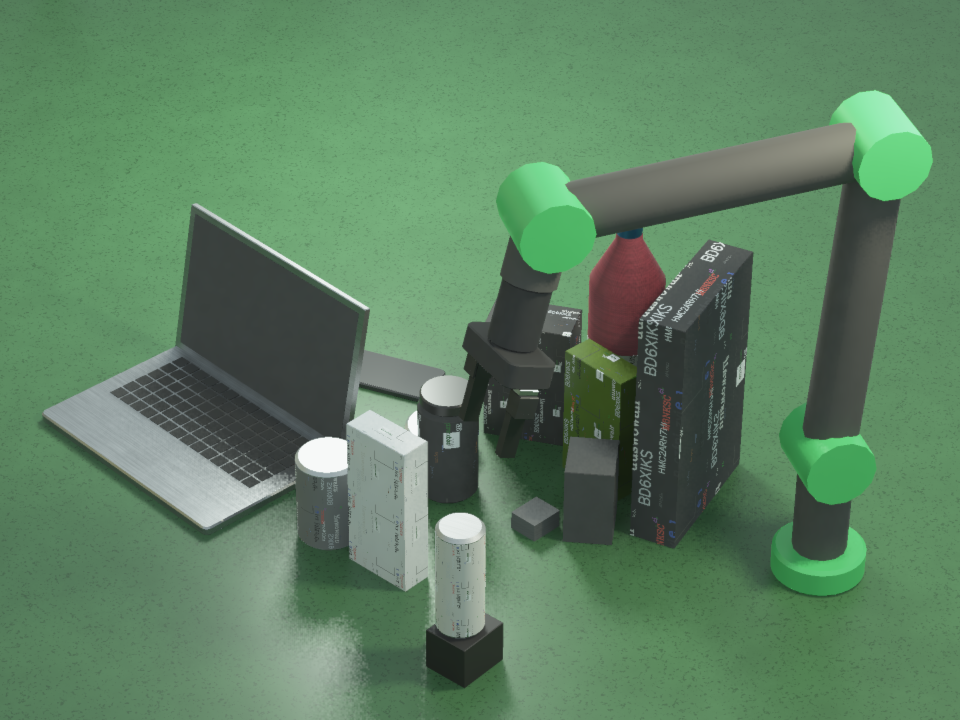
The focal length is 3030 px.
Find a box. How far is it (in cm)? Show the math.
Location: (465, 652)
Edges: (426, 650), (502, 650)
Size in the image = 502 - 426 = 76 px
Real size ≈ 8.3 cm
Distance = focal length × real size / size in the image = 3030 × 8.3 / 76 = 330.9 cm
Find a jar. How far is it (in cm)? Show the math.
Location: (448, 440)
Edges: (448, 376), (448, 503)
Size in the image = 503 - 376 = 127 px
Real size ≈ 14.9 cm
Distance = focal length × real size / size in the image = 3030 × 14.9 / 127 = 355.5 cm
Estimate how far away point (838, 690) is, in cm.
324.1
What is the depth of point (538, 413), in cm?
358.5
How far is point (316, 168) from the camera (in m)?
4.129
